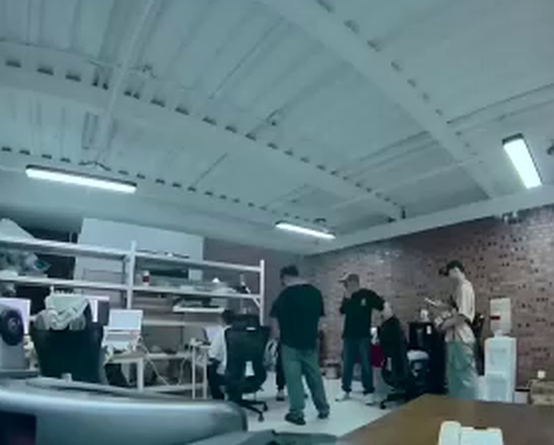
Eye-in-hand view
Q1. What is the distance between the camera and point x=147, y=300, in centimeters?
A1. 334.1 cm.

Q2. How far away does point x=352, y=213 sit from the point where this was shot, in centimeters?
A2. About 478.8 cm.

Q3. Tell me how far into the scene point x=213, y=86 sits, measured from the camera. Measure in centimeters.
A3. Maybe 229.0 cm.

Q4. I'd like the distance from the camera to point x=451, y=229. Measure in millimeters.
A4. Roughly 3870 mm.

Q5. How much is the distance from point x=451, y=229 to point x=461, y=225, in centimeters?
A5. Around 15.3 cm, point to point.

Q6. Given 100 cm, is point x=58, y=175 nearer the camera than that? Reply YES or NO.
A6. NO.

